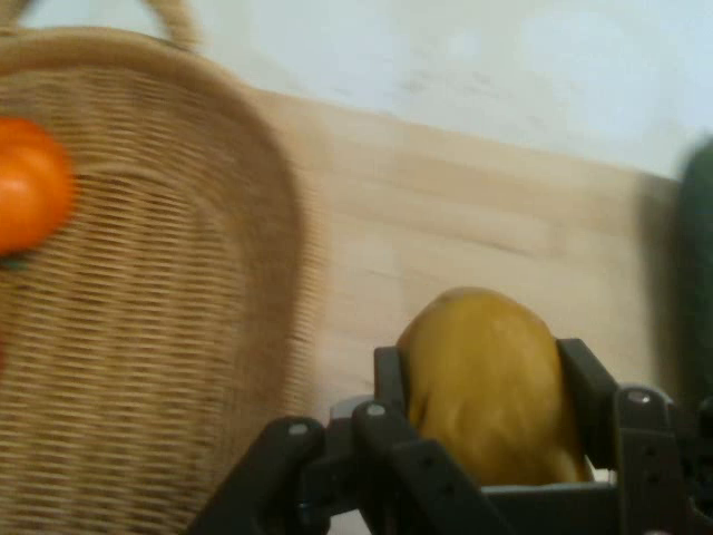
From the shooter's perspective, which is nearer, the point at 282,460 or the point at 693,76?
the point at 282,460

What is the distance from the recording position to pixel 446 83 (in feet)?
1.371

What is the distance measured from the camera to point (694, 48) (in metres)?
0.429

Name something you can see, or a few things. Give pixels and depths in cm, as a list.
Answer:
- basket wall [167, 334]: 36.2 cm
- fruit [491, 379]: 16.4 cm

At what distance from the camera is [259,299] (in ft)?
1.180

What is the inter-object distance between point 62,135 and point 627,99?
331mm

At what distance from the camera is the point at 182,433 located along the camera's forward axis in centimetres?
34.5

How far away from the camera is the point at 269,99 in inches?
16.21

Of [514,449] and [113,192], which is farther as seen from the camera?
[113,192]

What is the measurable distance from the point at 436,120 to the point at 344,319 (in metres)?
0.136

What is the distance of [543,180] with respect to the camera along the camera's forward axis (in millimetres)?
401

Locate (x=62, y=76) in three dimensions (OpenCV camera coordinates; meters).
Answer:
(-0.154, -0.100, 0.355)

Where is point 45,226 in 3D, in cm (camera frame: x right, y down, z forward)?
(-16.3, -2.1, 35.6)

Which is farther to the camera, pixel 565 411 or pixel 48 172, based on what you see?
pixel 48 172

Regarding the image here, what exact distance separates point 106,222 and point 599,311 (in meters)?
0.279

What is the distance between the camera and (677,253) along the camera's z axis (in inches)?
14.92

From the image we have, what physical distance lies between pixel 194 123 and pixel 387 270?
13.2 cm

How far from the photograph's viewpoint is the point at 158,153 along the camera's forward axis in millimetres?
379
